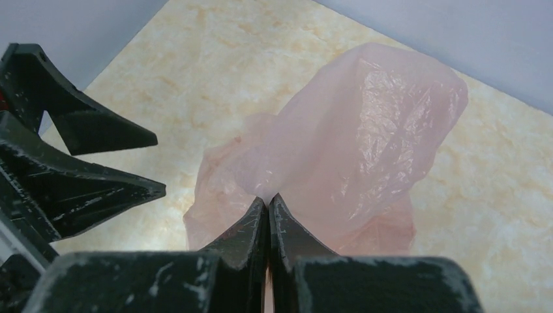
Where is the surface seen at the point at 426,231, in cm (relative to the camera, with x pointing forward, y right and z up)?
(44.7, 24.0, -11.6)

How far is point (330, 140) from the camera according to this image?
0.189 metres

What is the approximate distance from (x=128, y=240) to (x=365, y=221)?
0.459m

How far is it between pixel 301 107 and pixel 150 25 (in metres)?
0.603

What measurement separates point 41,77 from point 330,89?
219 millimetres

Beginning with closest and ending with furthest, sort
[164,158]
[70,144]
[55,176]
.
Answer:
[55,176] < [70,144] < [164,158]

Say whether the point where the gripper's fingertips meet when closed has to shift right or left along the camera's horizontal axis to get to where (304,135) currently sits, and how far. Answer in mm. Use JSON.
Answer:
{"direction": "right", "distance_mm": 22}

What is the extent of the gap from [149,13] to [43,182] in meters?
0.624

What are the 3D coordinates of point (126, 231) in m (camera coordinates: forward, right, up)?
(0.503, -0.270, -0.132)

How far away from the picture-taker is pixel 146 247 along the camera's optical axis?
49.1 centimetres

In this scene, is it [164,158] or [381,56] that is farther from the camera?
[164,158]

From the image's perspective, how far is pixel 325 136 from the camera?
18.8 centimetres

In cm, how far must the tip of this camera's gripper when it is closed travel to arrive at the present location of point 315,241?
6.7

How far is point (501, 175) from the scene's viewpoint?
0.459 meters

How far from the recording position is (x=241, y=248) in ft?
0.255

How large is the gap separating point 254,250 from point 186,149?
492 mm

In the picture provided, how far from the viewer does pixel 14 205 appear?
0.577ft

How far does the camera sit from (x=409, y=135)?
0.186 metres

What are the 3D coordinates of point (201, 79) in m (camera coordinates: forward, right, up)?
(0.578, -0.154, 0.163)

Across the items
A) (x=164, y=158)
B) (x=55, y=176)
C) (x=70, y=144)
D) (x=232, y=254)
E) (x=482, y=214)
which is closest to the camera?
(x=232, y=254)

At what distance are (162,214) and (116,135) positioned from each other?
0.272 metres

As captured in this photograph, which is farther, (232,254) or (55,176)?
(55,176)

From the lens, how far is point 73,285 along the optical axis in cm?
3.0

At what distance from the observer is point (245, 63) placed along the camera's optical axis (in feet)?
1.892

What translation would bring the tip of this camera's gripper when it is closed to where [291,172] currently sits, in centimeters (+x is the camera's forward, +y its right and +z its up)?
(3.3, 1.4, 1.1)

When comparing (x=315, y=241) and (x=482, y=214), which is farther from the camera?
(x=482, y=214)

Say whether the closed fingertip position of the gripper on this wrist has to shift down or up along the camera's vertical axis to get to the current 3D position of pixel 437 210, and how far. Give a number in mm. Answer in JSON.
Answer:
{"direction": "down", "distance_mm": 64}
